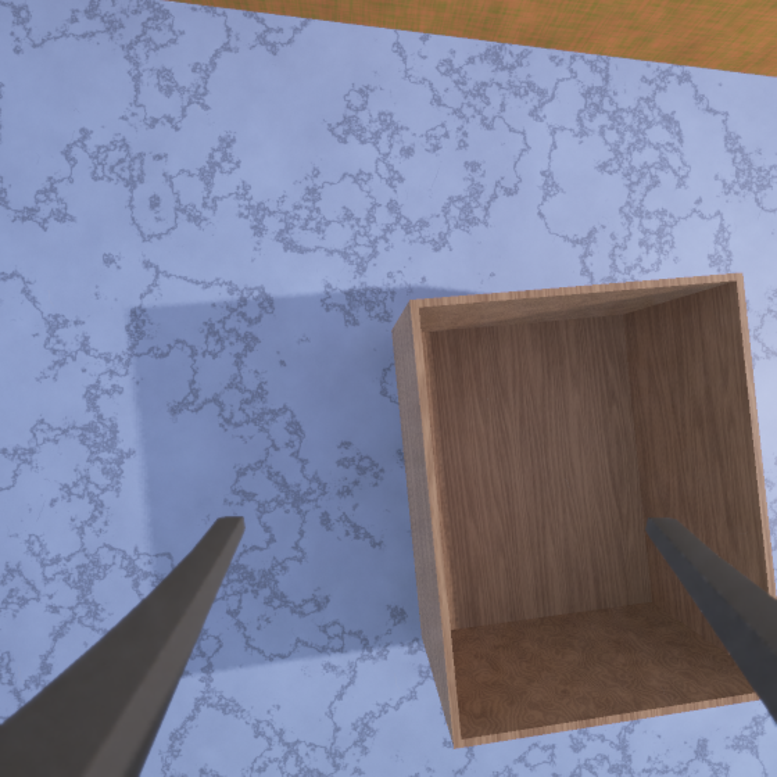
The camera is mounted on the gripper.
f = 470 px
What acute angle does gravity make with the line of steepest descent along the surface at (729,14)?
0°
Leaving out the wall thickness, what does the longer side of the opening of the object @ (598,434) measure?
0.25 metres
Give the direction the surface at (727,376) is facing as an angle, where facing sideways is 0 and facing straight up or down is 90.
0°
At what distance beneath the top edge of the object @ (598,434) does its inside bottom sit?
0.12 metres
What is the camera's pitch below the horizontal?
85°
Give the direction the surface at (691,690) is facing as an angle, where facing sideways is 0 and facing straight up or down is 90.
0°
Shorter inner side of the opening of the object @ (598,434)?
0.20 metres
